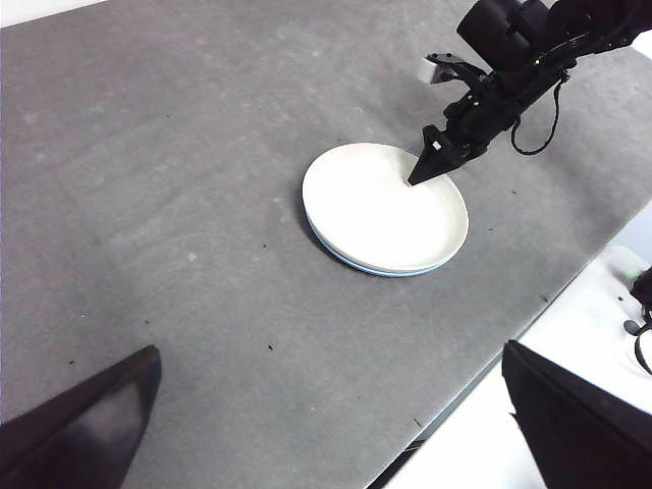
fingertip plane to the white plate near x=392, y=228: 41.9 cm
